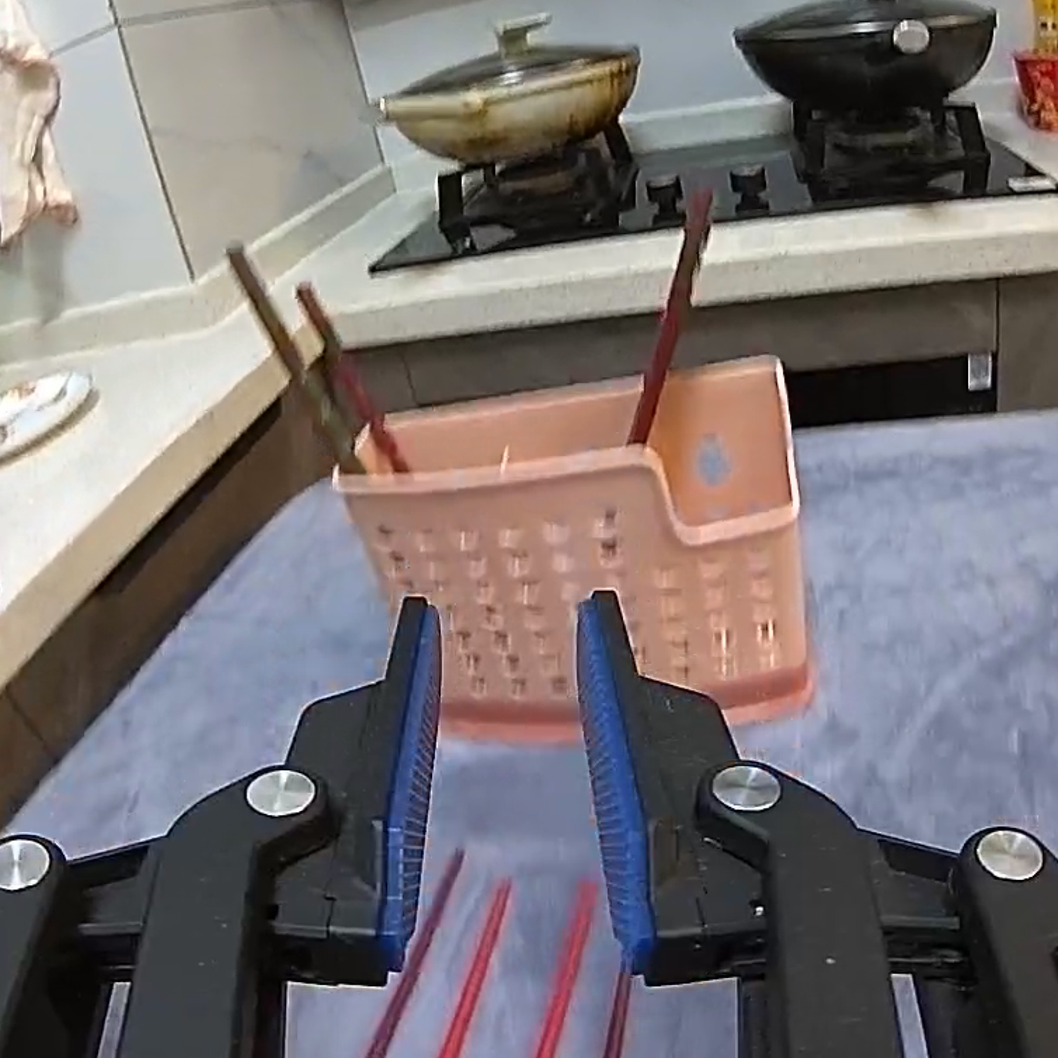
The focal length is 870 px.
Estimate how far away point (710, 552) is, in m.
0.332
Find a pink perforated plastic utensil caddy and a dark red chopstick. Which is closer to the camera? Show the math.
Pink perforated plastic utensil caddy: at (526, 504), depth: about 33.3 cm
Dark red chopstick: at (581, 915), depth: about 29.3 cm
Comparison: 29.3 < 33.3
Closer to the camera: dark red chopstick
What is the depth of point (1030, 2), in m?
1.027
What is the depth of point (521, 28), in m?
0.906
